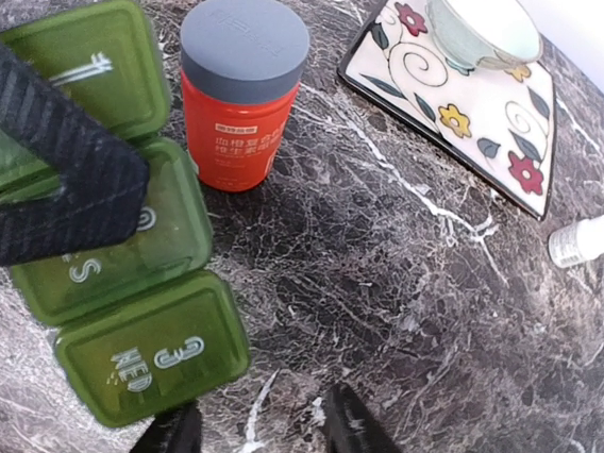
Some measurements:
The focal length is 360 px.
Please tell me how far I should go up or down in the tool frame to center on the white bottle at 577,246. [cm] down by 2.8 centimetres
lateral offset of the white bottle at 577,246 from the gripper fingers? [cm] right by 25.2 centimetres
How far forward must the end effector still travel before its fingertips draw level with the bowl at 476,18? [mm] about 260 millimetres
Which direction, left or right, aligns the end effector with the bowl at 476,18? right
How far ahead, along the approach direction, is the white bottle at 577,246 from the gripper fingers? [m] about 0.123 metres
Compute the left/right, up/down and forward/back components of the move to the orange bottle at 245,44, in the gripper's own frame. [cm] left by 0.7 centimetres, up by 9.1 centimetres, forward by 8.0 centimetres
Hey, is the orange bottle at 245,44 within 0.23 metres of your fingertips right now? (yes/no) yes
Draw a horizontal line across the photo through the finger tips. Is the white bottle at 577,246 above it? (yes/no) yes
